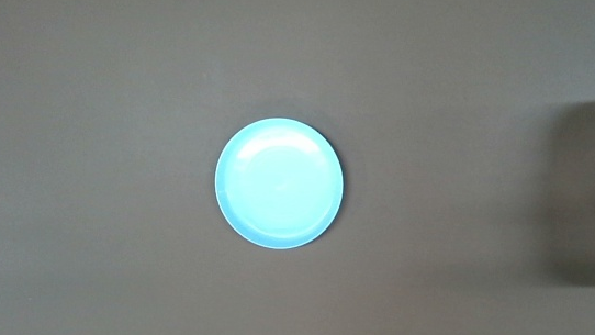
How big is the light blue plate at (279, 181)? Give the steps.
Actual span ≈ 18.4 cm
Edge pixels: (279, 119), (279, 248)
Span in the image = 248 - 119 = 129 px
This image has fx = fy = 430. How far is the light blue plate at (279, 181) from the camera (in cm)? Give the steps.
Distance = focal length × actual span / span in the image = 430 × 18.4 / 129 = 61.3 cm
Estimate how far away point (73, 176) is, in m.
0.65
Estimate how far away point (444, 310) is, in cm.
63.0
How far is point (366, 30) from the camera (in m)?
0.58
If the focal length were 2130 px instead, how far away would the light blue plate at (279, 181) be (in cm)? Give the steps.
Distance = focal length × actual span / span in the image = 2130 × 18.4 / 129 = 303.8 cm
